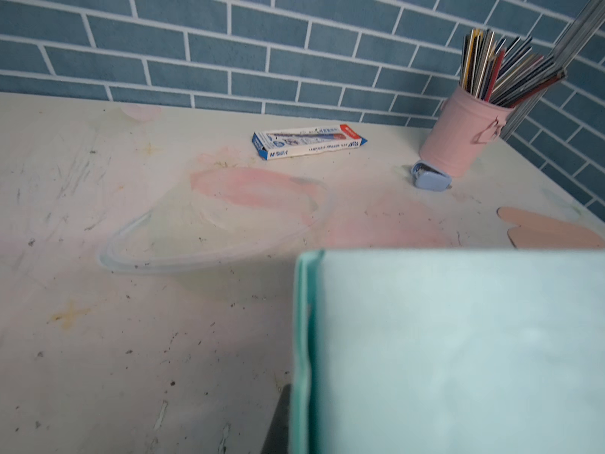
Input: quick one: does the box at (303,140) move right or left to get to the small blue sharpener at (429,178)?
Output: right
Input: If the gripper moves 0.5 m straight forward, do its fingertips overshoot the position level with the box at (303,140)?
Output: Yep
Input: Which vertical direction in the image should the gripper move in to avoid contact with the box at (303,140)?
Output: down
